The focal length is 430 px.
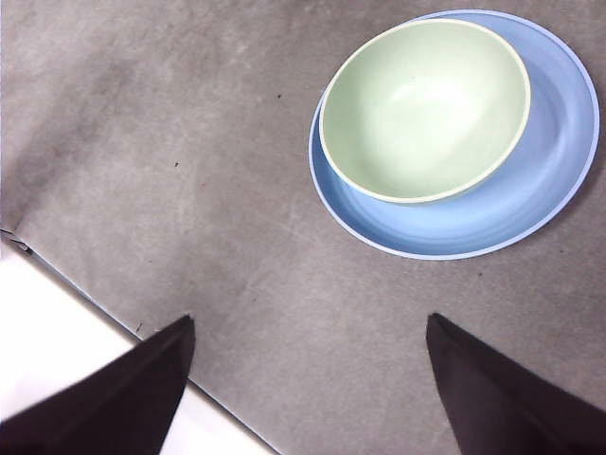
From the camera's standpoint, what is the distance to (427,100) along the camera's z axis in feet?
1.144

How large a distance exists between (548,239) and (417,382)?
131 millimetres

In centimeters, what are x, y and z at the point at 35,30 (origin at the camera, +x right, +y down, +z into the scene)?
(-38.7, -27.5, 60.0)

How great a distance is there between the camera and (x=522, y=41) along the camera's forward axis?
0.325 metres

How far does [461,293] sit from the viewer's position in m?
0.297

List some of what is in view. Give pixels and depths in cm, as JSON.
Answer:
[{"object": "plate", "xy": [530, 204], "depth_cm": 29.2}, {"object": "bowl", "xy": [423, 109], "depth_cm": 35.1}]

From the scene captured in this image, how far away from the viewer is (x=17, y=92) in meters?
0.568

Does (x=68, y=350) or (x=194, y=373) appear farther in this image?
(x=68, y=350)

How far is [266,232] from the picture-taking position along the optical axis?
36.7 centimetres

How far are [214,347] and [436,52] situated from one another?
0.955 feet

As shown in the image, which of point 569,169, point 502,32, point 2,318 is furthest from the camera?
point 2,318

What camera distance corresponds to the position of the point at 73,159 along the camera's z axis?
0.484 metres

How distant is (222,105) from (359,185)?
19.2 cm

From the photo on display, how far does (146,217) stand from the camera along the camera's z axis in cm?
42.0

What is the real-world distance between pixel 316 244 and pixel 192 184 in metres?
0.146

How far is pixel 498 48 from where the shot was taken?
28.5cm

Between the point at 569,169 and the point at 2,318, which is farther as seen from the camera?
the point at 2,318

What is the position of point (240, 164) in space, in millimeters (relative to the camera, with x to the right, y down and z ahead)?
(-65, -58, 399)
